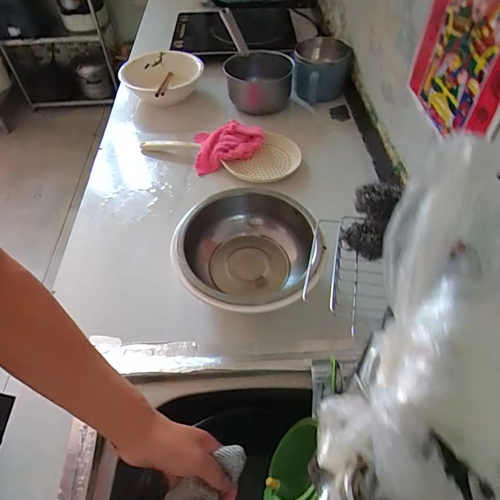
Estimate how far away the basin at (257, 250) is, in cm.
56.3
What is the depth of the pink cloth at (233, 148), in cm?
78.9
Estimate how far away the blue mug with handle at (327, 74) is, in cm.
92.5
